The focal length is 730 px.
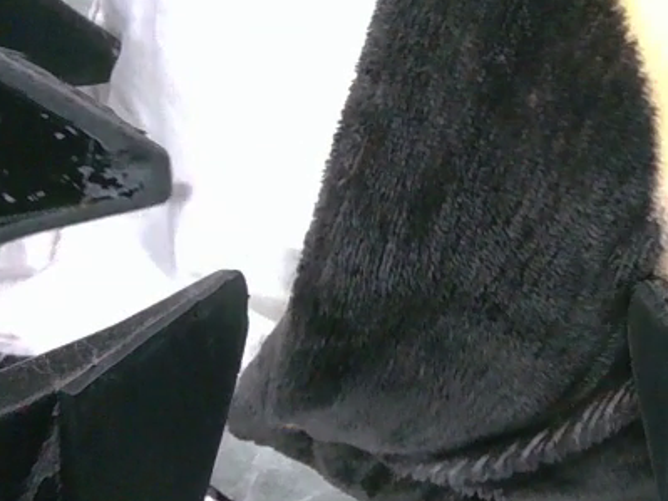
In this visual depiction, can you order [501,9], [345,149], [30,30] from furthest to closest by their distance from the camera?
1. [30,30]
2. [345,149]
3. [501,9]

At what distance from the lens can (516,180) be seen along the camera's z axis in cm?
12.7

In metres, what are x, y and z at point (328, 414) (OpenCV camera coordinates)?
(0.000, 0.039, 0.178)

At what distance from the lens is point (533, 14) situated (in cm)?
11.8

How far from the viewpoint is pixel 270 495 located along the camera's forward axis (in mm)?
387

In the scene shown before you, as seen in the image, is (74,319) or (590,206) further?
(74,319)

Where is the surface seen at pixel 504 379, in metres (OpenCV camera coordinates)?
(0.036, 0.027, 0.151)

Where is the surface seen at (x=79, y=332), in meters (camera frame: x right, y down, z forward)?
(-0.074, 0.024, 0.236)

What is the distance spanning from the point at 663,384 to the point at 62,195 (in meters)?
0.12

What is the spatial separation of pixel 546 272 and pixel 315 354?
0.06 metres

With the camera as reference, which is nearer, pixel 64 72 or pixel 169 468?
pixel 169 468

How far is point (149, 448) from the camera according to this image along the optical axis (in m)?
0.11

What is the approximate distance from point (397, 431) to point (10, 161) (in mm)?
100

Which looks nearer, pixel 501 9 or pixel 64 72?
pixel 501 9

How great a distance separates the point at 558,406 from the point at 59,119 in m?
0.12

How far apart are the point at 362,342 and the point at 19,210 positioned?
0.07 metres

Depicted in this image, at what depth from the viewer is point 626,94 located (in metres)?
0.12

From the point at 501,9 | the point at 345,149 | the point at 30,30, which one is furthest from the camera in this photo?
the point at 30,30

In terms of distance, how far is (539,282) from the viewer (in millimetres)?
135

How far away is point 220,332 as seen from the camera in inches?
5.53

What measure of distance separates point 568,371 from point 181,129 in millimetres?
127

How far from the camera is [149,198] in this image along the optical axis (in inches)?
6.38

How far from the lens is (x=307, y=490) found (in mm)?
383
